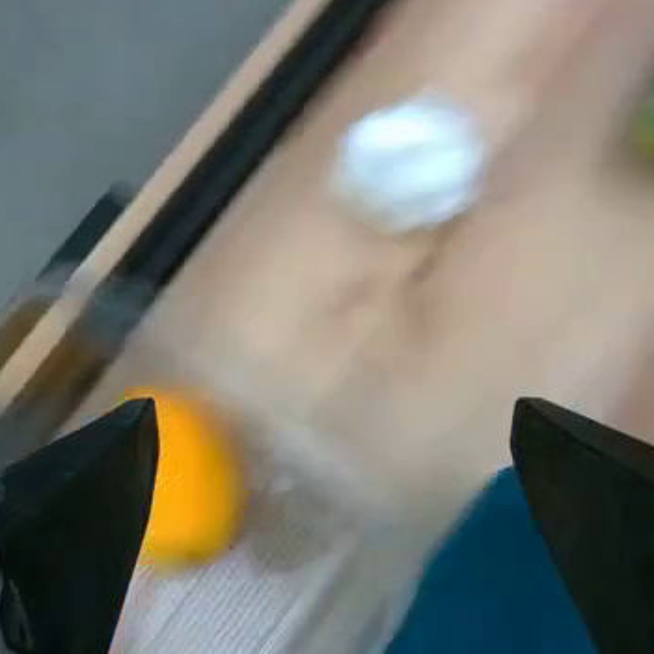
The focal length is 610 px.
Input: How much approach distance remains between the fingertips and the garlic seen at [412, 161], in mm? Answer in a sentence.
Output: Along the gripper's pointing direction, the garlic seen at [412, 161] lies ahead of the fingertips by 168mm.
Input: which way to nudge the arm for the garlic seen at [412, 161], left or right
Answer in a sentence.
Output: The garlic seen at [412, 161] is positioned to the gripper's right.
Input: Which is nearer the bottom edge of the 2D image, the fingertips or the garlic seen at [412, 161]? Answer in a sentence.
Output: The fingertips are closer to the bottom edge than the garlic seen at [412, 161].
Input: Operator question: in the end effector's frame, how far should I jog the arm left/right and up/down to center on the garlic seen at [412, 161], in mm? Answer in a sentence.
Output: Aligning the claw with the garlic seen at [412, 161] in the gripper's frame takes 45mm to the right and 34mm up.
